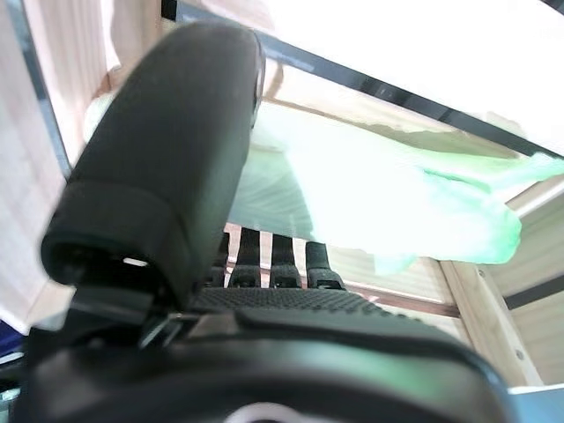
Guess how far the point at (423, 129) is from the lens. Estimated at 17.7 centimetres.
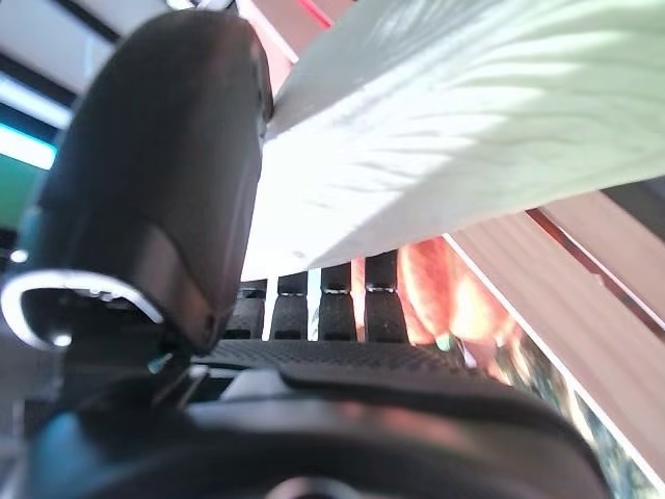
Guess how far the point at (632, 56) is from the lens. Estimated at 7.3 centimetres.
